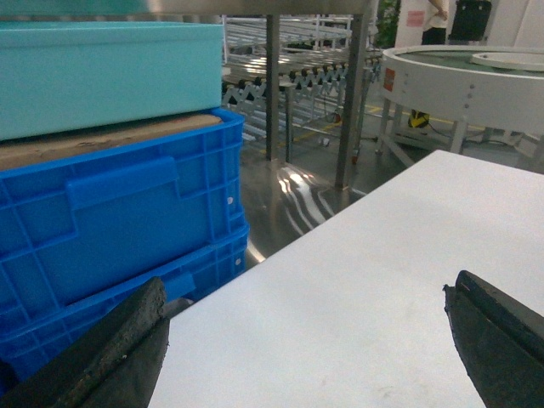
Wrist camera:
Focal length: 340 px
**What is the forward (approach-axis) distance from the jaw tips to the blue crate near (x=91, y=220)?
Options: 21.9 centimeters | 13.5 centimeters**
21.9 centimeters

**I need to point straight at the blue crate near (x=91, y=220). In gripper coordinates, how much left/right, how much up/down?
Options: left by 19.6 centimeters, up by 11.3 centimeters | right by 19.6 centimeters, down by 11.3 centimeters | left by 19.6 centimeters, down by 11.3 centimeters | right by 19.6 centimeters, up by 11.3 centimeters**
left by 19.6 centimeters, down by 11.3 centimeters

